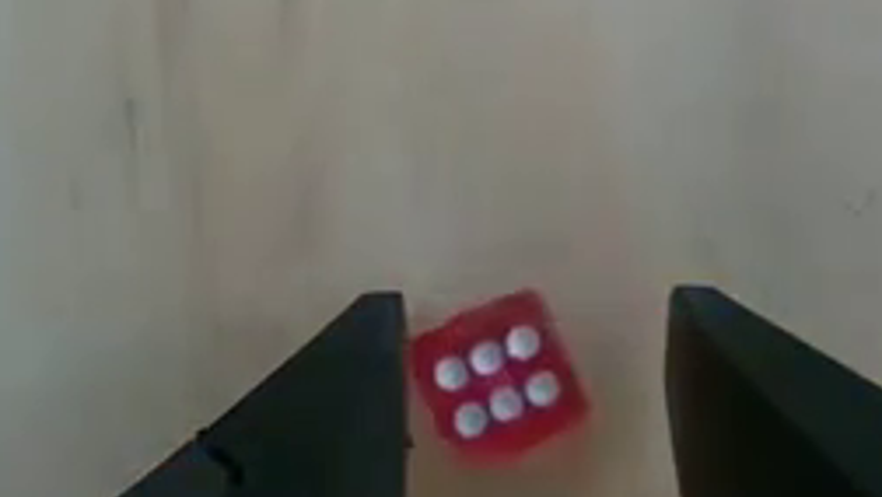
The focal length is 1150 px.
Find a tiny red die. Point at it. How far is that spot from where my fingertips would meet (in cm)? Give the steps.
Where the fingertips would meet: pixel (565, 362), depth ≈ 10.9 cm
Tiny red die: pixel (498, 379), depth ≈ 11.5 cm
Forward = object depth - fingertip depth = 11.5 - 10.9 = 0.6 cm
Right of the fingertips ≈ -0.6 cm
Down from the fingertips ≈ 0.3 cm
Distance = √(forward² + right² + down²) = √(0.6² + (-0.6)² + 0.3²) = 0.9 cm
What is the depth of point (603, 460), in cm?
11.8
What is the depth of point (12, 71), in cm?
12.7
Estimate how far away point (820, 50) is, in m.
0.123
